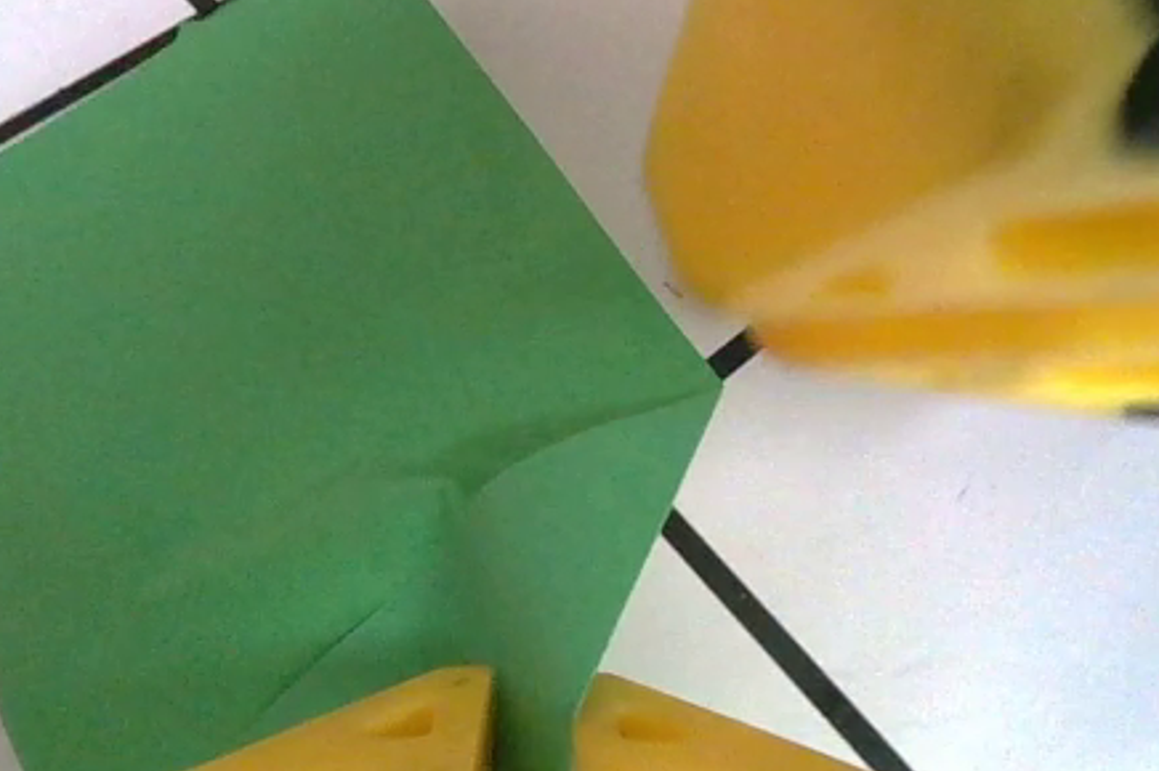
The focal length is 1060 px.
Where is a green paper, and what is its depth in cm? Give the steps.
Location: (280, 402)
Edge pixels: (12, 732), (661, 311)
Size in pixels = sqrt((661 - 12)^2 + (732 - 311)^2) = 774 px
Actual size: about 10.2 cm
Distance from the camera = focal length * actual size / size in pixels = 1060 * 10.2 / 774 = 14.0 cm
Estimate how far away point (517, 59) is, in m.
0.17
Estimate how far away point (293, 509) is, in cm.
14.1
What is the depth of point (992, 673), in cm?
13.4
